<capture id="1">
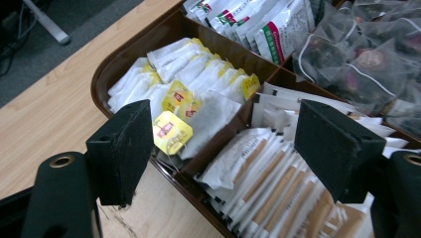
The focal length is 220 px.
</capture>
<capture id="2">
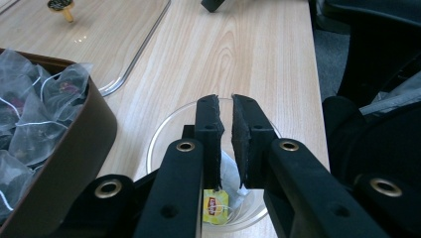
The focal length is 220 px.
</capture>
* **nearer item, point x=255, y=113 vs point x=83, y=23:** point x=255, y=113
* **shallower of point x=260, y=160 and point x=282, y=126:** point x=260, y=160
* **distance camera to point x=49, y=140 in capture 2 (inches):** 5.9
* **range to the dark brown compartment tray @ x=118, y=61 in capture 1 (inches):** 8.1
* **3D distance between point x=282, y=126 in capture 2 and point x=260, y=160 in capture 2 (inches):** 6.0
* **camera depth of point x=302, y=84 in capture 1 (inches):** 6.8
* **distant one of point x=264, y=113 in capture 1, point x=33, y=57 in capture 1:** point x=33, y=57 in capture 1
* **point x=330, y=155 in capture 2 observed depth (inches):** 10.8
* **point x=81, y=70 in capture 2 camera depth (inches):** 6.9
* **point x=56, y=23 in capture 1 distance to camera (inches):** 58.5
